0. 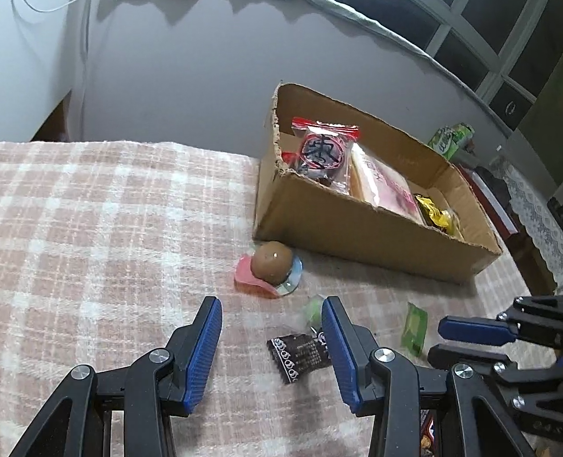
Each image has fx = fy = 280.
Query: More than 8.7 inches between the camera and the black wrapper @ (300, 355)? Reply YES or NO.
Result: NO.
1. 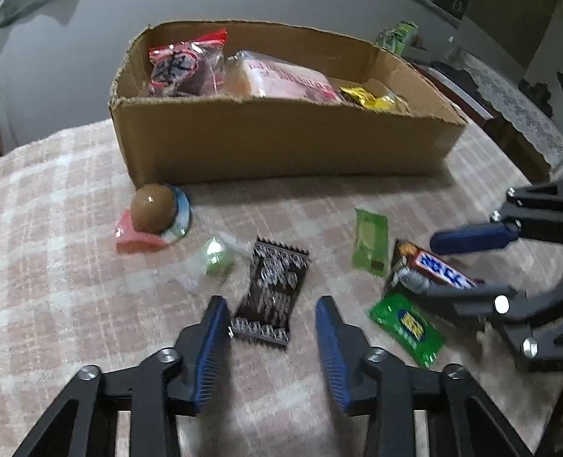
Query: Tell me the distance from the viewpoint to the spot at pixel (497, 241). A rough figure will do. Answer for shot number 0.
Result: 9 inches.
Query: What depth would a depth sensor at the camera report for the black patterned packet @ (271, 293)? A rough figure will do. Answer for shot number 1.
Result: 5 inches.
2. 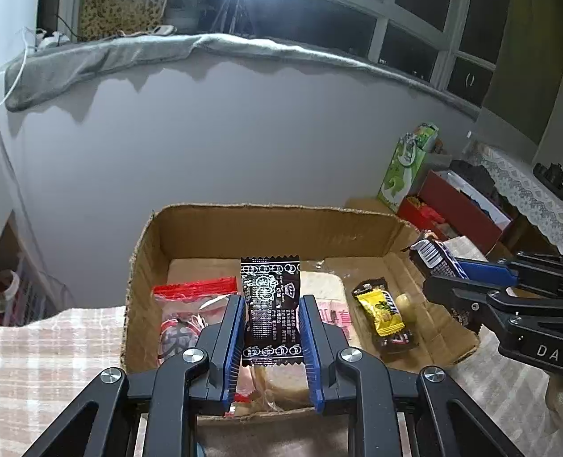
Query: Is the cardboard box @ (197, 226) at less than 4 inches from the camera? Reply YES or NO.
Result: NO.
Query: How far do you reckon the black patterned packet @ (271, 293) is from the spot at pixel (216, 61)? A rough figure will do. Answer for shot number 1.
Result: 6 inches.
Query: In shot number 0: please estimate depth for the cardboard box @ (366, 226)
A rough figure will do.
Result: 7 inches.
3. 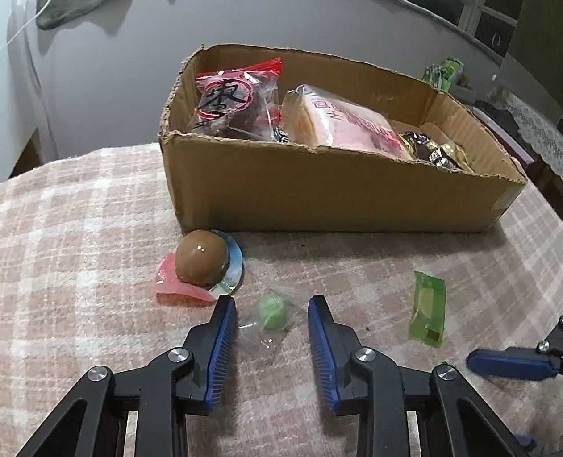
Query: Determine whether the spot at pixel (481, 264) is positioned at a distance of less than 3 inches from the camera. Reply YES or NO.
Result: NO.
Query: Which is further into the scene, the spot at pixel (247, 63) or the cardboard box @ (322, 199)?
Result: The spot at pixel (247, 63).
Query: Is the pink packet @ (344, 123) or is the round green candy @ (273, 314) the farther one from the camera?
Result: The pink packet.
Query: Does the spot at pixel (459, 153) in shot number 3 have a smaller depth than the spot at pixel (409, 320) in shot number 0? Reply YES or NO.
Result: NO.
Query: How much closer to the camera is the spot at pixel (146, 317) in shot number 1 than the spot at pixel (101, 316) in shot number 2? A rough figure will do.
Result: 3 inches.
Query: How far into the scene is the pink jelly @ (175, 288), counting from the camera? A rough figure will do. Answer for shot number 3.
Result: 5 inches.
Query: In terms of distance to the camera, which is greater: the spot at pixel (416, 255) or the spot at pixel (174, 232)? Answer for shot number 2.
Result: The spot at pixel (174, 232).
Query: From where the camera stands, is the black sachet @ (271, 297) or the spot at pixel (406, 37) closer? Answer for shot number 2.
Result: The black sachet @ (271, 297).
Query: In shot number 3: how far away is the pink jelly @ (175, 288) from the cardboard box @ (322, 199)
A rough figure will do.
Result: 3 inches.
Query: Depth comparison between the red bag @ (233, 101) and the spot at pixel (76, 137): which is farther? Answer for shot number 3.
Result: The spot at pixel (76, 137).
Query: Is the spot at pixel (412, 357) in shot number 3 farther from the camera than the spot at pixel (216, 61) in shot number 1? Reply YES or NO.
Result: NO.
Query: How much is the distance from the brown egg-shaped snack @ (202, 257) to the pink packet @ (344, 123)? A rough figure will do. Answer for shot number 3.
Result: 5 inches.
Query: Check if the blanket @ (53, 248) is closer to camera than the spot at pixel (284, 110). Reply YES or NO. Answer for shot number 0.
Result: YES.
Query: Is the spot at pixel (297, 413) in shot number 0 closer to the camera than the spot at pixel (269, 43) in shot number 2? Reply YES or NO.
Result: YES.
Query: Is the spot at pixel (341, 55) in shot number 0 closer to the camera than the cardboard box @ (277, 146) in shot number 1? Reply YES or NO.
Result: NO.
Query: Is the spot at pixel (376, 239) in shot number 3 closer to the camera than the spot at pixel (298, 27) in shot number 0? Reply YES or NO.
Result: YES.
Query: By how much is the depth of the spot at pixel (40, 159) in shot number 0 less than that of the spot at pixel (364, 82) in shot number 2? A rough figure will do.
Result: 18 inches.
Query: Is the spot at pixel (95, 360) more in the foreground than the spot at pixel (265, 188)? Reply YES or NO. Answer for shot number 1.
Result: YES.
